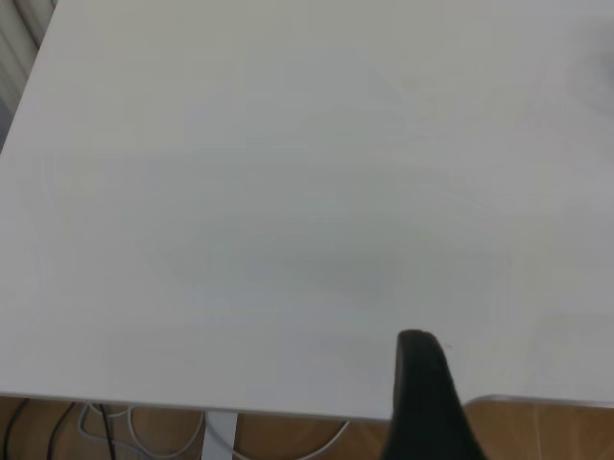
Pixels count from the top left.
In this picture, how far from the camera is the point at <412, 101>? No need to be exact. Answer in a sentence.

The camera sees the point at <412, 101> at a depth of 58 cm.

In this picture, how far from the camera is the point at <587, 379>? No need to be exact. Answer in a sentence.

The camera sees the point at <587, 379> at a depth of 46 cm.

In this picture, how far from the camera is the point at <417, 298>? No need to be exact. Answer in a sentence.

The camera sees the point at <417, 298> at a depth of 49 cm.

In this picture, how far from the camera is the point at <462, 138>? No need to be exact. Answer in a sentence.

The camera sees the point at <462, 138> at a depth of 56 cm.

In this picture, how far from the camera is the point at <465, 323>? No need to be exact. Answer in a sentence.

The camera sees the point at <465, 323> at a depth of 48 cm.

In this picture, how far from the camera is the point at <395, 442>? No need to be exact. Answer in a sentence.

The camera sees the point at <395, 442> at a depth of 8 cm.

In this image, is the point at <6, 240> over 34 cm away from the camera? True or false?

true

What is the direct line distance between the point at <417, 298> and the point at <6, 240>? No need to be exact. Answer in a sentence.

Taking depth into account, the point at <417, 298> and the point at <6, 240> are 36 cm apart.

